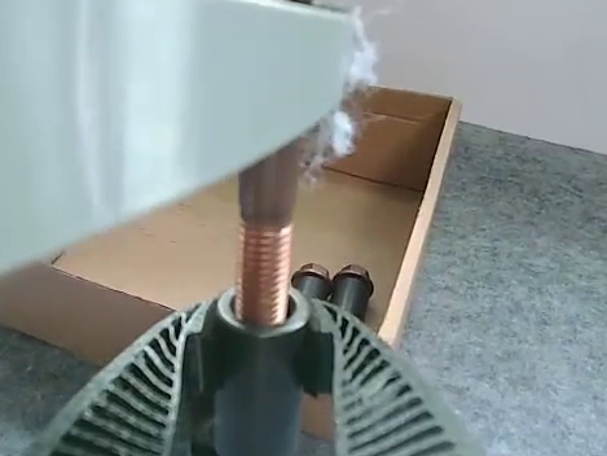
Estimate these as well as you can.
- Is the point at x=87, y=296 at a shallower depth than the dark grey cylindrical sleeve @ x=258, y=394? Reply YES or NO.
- NO
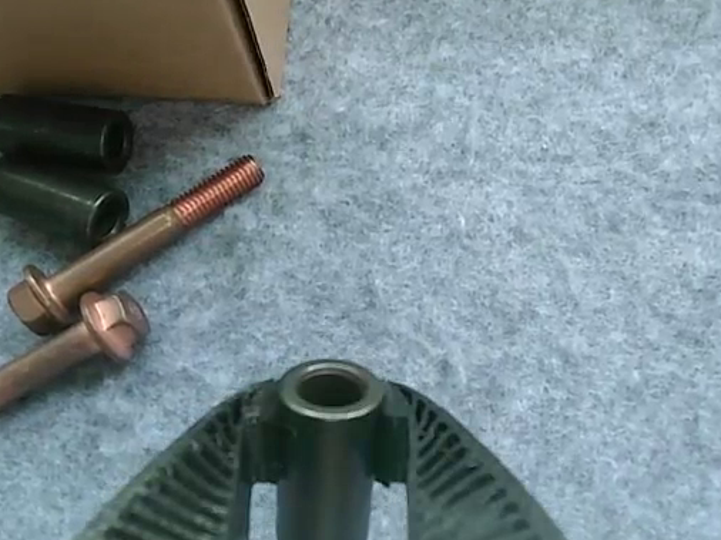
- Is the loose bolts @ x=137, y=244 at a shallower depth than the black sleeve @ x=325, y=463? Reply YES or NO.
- NO
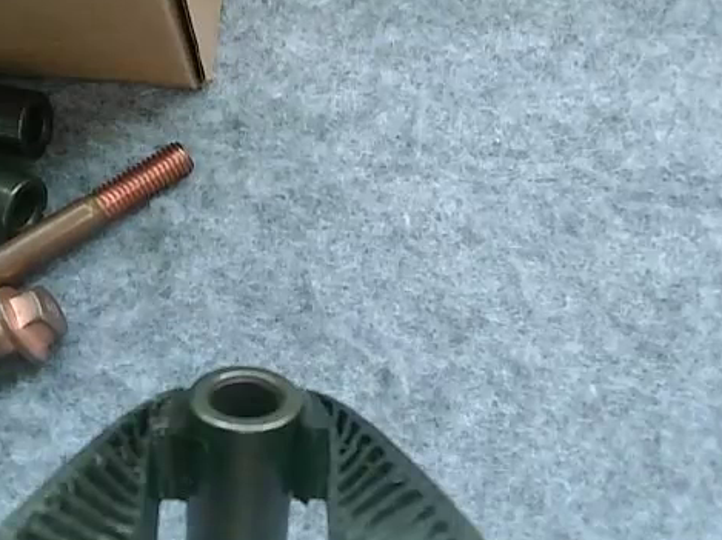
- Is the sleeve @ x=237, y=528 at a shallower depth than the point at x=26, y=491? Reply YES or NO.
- YES
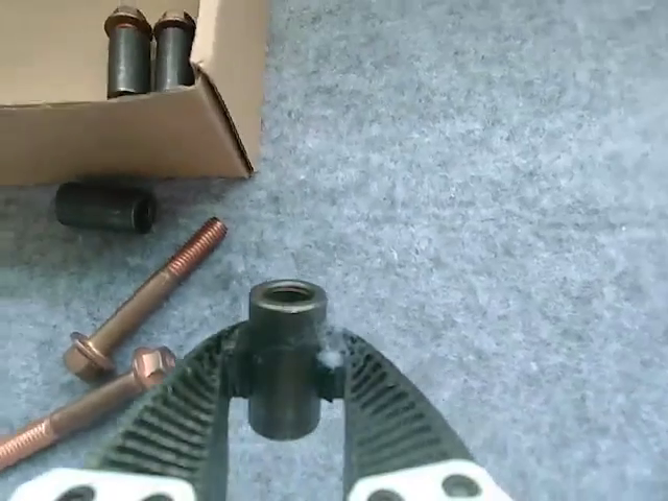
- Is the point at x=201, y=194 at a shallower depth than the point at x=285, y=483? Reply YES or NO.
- NO
